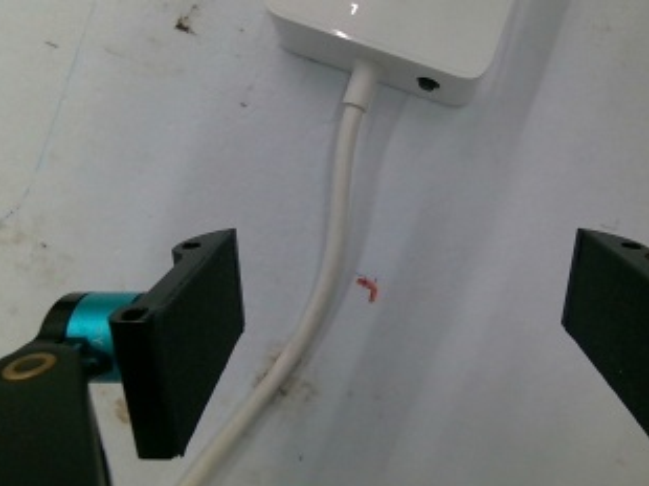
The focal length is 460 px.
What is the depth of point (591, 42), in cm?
18.8
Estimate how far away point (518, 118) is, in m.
0.188
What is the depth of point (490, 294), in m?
0.187
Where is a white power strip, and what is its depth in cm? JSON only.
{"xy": [430, 38], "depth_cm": 16.0}
